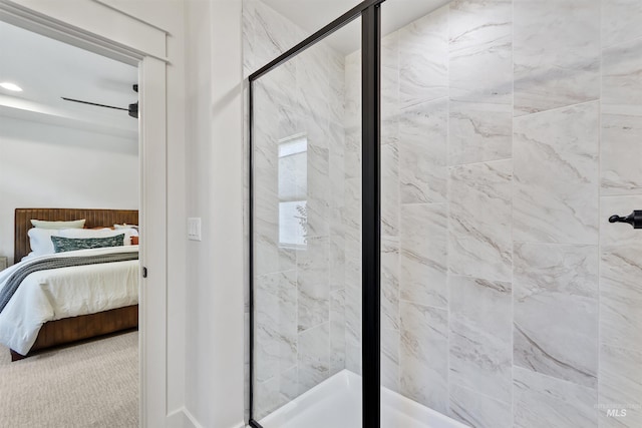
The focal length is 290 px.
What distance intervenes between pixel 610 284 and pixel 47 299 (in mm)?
3858

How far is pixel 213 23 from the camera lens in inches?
53.3

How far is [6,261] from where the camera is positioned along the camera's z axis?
3711mm

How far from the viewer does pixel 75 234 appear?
364 cm

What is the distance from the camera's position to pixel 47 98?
341 centimetres

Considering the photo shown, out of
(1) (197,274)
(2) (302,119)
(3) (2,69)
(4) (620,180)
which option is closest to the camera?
(4) (620,180)

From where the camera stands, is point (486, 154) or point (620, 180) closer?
point (620, 180)

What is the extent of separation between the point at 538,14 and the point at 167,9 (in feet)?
5.72

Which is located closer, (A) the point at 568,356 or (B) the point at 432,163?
(A) the point at 568,356

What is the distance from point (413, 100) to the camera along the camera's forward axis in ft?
5.60

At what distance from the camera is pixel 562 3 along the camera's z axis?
1.24 meters

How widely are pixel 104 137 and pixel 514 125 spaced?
5.13 meters

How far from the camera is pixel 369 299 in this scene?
990 millimetres

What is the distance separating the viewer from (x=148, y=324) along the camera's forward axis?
1448 millimetres

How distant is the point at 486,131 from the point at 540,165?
29 centimetres

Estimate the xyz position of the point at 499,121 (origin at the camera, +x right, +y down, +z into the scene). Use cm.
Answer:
(86, -44, 142)

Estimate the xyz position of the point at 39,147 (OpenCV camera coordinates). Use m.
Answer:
(-3.72, -0.88, 3.89)

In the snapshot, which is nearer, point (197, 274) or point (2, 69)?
point (197, 274)

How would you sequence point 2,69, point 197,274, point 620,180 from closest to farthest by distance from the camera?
point 620,180 → point 197,274 → point 2,69

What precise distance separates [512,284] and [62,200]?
207 inches

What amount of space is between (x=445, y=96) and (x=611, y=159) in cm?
76

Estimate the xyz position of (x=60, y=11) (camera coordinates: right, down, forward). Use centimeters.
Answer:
(-106, -82, 119)

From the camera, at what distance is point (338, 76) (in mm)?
1999
